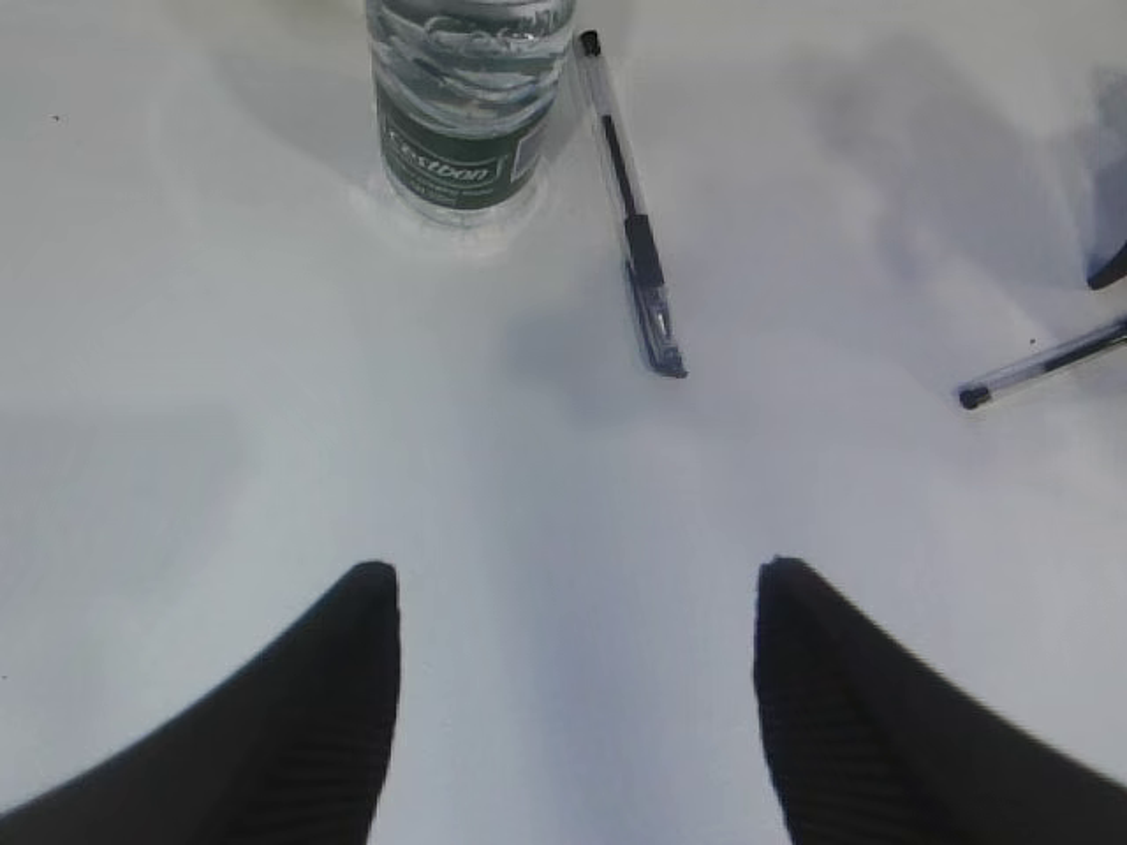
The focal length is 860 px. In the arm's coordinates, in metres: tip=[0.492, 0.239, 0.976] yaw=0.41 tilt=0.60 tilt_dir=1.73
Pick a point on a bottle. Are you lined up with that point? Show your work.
Bottle: at (464, 69)
Spot straight below the gripper: (480, 594)
Offset right in the image ≈ -0.015 m
Offset up in the image ≈ 0.143 m
Image right, in the arm's axes = (cos(yaw), sin(yaw)) = (cos(0.41), sin(0.41)) = (0.917, 0.399)
Image up, in the arm's axes = (-sin(yaw), cos(yaw)) = (-0.399, 0.917)
Move = offset right × image right + offset up × image up = -0.015 × (0.917, 0.399) + 0.143 × (-0.399, 0.917) = (-0.071, 0.125) m
Goal = tip + move = (0.492, 0.239) + (-0.071, 0.125) = (0.421, 0.364) m
Distance to move = √((-0.071)² + 0.125²) = 0.144 m
Lined up (within 0.02 m)? 0.144 ≥ 0.02, so no
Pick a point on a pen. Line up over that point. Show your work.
Pen: at (643, 264)
Spot straight below the gripper: (480, 594)
Offset right in the image ≈ 0.061 m
Offset up in the image ≈ 0.128 m
Image right, in the arm's axes = (cos(yaw), sin(yaw)) = (cos(0.41), sin(0.41)) = (0.917, 0.399)
Image up, in the arm's axes = (-sin(yaw), cos(yaw)) = (-0.399, 0.917)
Move = offset right × image right + offset up × image up = 0.061 × (0.917, 0.399) + 0.128 × (-0.399, 0.917) = (0.005, 0.142) m
Goal = tip + move = (0.492, 0.239) + (0.005, 0.142) = (0.497, 0.381) m
Distance to move = √(0.005² + 0.142²) = 0.142 m
Already lined up (within 0.02 m)? 0.142 ≥ 0.02, so no
